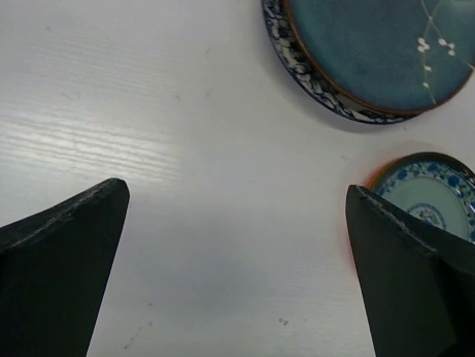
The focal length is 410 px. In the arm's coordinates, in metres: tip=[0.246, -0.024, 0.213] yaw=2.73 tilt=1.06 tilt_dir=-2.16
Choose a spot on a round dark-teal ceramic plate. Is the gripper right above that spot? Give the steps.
Round dark-teal ceramic plate: at (384, 3)
Where the gripper would land: (172, 199)
Offset right in the picture ≈ 0.188 m
Offset up in the picture ≈ 0.185 m
Picture right, in the arm's axes = (cos(yaw), sin(yaw)) = (cos(2.73), sin(2.73)) = (-0.916, 0.400)
Picture up, in the arm's axes = (-sin(yaw), cos(yaw)) = (-0.400, -0.916)
Move = offset right · picture right + offset up · picture up = 0.188 · (-0.916, 0.400) + 0.185 · (-0.400, -0.916) = (-0.246, -0.094) m
Goal = tip + move = (0.246, -0.024) + (-0.246, -0.094) = (0.000, -0.118) m
Length of the move = √((-0.246)² + (-0.094)²) = 0.263 m
Lined up (within 0.02 m)? 0.263 ≥ 0.02, so no
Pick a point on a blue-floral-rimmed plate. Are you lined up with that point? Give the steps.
Blue-floral-rimmed plate: at (293, 57)
Where the gripper would land: (172, 199)
Offset right in the picture ≈ 0.094 m
Offset up in the picture ≈ 0.121 m
Picture right, in the arm's axes = (cos(yaw), sin(yaw)) = (cos(2.73), sin(2.73)) = (-0.916, 0.400)
Picture up, in the arm's axes = (-sin(yaw), cos(yaw)) = (-0.400, -0.916)
Move = offset right · picture right + offset up · picture up = 0.094 · (-0.916, 0.400) + 0.121 · (-0.400, -0.916) = (-0.135, -0.073) m
Goal = tip + move = (0.246, -0.024) + (-0.135, -0.073) = (0.111, -0.097) m
Length of the move = √((-0.135)² + (-0.073)²) = 0.153 m
Lined up (within 0.02 m)? 0.153 ≥ 0.02, so no
